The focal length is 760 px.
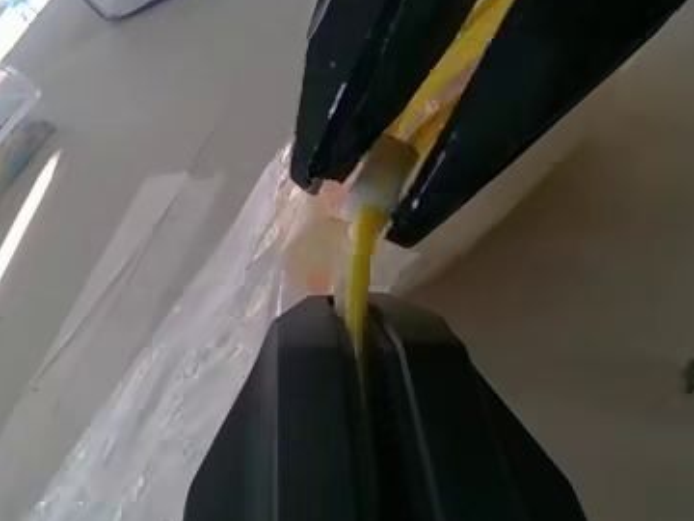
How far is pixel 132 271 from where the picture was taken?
30.7cm

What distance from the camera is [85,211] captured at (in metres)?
0.37

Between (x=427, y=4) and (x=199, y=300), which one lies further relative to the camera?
(x=199, y=300)

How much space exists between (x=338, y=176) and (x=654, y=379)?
0.315ft

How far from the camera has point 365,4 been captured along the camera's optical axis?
0.09 metres

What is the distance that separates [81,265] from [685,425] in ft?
0.86

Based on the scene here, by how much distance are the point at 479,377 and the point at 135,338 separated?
21.7 cm

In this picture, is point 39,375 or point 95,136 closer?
point 39,375

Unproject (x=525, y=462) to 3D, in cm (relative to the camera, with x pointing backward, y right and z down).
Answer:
(-6.9, 1.6, 1.8)

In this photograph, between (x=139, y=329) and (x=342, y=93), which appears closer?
(x=342, y=93)

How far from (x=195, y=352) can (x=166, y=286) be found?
0.05 metres

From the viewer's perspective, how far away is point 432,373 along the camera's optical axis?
77 mm

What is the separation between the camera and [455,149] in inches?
3.50

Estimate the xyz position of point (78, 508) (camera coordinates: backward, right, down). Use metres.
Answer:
(-0.232, -0.085, 0.078)

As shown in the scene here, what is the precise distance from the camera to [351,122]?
0.09 meters

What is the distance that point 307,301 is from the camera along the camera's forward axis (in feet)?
0.32

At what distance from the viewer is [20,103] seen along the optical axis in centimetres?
48.9
